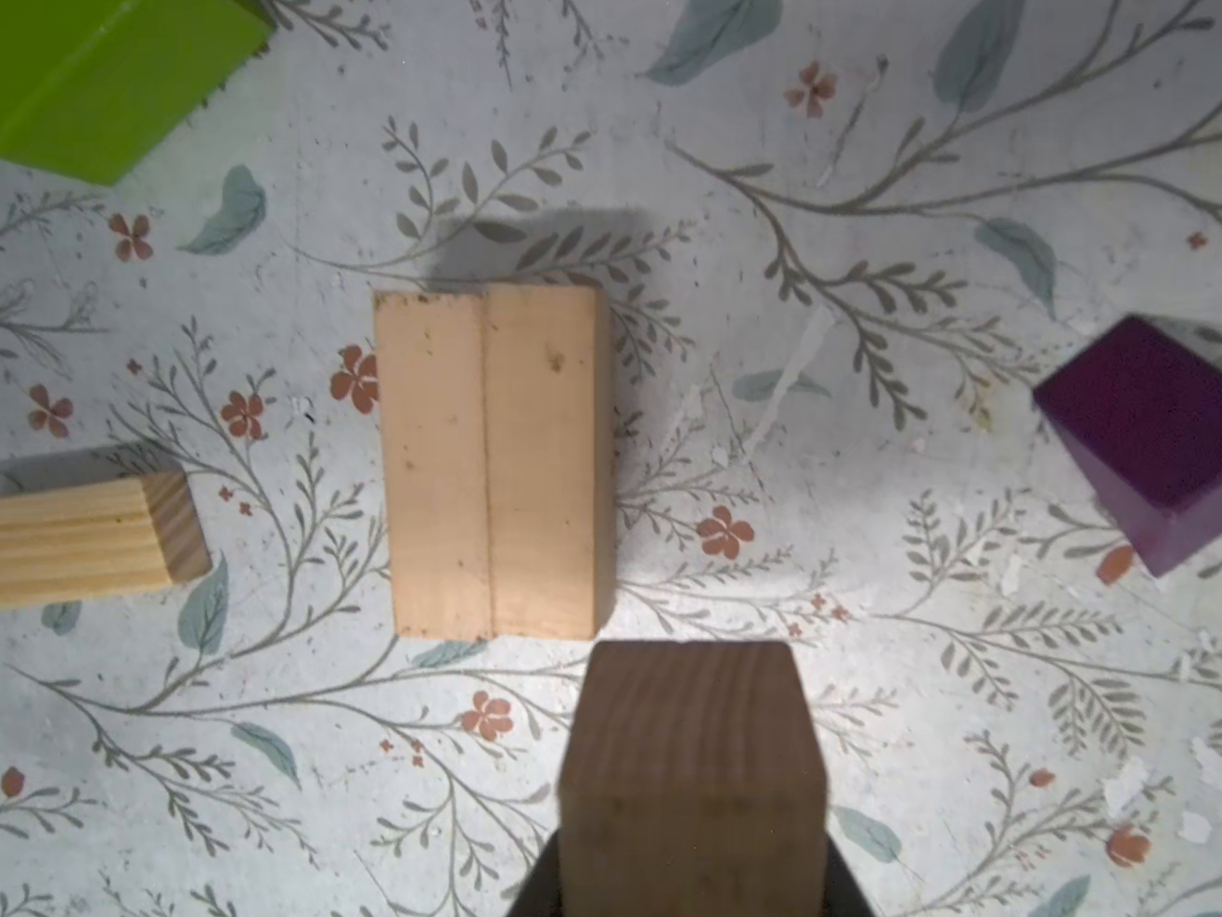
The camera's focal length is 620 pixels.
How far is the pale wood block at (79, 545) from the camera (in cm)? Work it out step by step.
Real size ~ 2.8 cm
Edge pixels: (71, 489), (87, 598)
Apparent size = sqrt((87 - 71)**2 + (598 - 489)**2) = 110 px
Depth = focal length * real size / apparent size = 620 * 2.8 / 110 = 15.8 cm
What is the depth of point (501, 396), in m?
0.137
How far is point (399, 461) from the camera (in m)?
0.141
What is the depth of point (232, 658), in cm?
18.8
